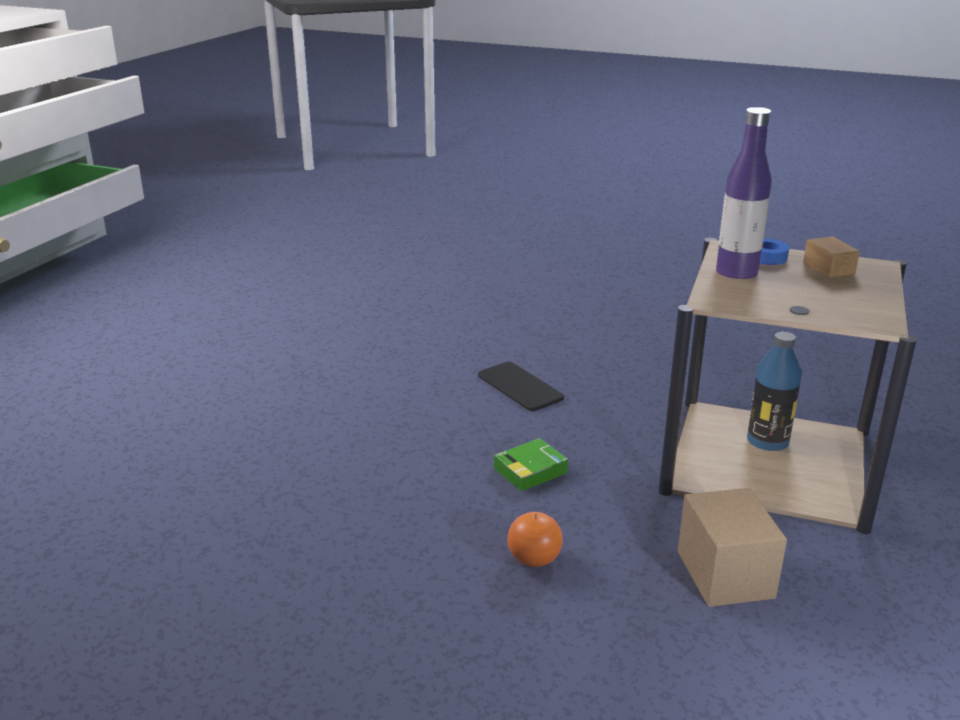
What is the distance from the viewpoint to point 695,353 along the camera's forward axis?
5.245 feet

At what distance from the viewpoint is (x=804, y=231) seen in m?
2.403

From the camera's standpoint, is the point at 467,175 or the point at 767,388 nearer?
the point at 767,388

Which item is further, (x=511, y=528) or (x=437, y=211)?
(x=437, y=211)

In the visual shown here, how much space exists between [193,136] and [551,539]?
2.380 meters

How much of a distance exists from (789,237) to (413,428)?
1232mm

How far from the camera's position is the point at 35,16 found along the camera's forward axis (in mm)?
2061

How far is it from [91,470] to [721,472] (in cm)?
95.3

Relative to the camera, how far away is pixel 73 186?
7.532 feet

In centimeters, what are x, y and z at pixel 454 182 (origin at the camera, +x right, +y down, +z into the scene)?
(-7.2, -50.1, 274.5)

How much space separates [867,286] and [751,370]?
0.428 m

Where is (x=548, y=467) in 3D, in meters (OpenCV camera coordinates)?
(0.102, 0.159, 1.443)

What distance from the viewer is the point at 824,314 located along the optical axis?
1.275 meters

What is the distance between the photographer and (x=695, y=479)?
1.447 metres

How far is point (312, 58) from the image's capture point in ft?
14.235

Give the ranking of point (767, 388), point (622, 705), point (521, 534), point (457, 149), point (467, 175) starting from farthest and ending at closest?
point (457, 149), point (467, 175), point (767, 388), point (521, 534), point (622, 705)

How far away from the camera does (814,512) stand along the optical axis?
137.6cm
